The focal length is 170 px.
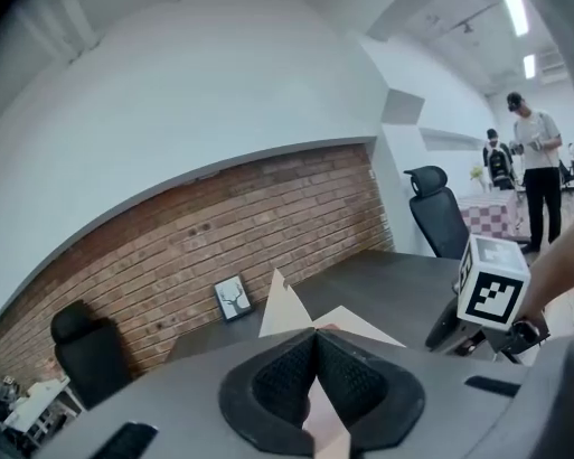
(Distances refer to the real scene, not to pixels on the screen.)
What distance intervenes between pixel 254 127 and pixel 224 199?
0.36 m

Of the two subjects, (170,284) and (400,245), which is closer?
(170,284)

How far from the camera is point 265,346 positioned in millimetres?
77

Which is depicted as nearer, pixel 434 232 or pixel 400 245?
pixel 434 232

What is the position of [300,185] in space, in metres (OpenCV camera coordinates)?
(0.068, -0.236, 0.888)

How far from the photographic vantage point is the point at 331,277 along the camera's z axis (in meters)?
0.77

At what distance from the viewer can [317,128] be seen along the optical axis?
30.51 inches

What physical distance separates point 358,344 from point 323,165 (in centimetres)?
97.0

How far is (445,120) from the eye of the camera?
41.25 inches

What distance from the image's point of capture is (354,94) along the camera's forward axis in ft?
2.76

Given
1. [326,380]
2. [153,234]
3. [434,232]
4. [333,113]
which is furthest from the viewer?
[333,113]

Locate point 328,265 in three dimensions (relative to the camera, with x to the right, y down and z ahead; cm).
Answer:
(23.0, 20.3, 90.2)

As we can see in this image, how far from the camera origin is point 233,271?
79.2 cm

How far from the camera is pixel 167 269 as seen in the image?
0.72 metres

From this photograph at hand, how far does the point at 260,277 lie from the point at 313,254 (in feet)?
1.00

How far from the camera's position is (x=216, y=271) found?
2.538 ft

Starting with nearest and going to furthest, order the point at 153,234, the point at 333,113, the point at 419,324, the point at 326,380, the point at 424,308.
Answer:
the point at 326,380
the point at 419,324
the point at 424,308
the point at 153,234
the point at 333,113

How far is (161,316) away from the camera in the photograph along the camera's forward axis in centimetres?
69.3

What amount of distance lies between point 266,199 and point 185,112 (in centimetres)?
55.7

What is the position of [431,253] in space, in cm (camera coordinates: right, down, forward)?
(87.4, 12.8, 79.7)

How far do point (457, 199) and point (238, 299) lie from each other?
2.13 m

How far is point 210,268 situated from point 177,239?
0.21 metres

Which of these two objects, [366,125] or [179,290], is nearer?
[179,290]
